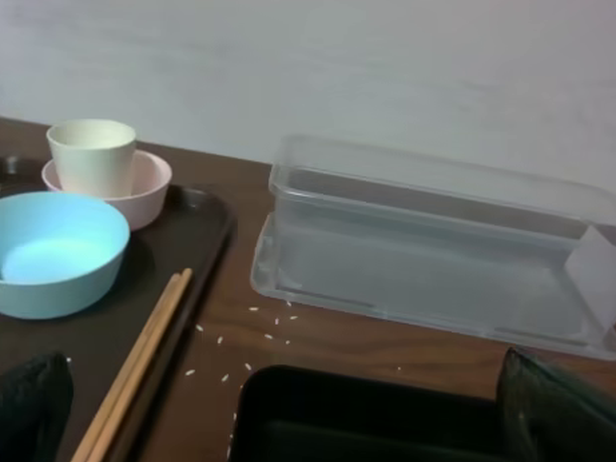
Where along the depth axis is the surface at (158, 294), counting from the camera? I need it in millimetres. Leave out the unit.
344
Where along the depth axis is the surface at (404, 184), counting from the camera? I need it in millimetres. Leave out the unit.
444
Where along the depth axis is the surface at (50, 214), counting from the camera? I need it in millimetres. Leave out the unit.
348
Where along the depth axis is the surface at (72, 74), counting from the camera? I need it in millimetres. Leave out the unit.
571
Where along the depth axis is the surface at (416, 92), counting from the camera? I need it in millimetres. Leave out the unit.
560
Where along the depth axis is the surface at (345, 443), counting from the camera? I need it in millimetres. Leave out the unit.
268
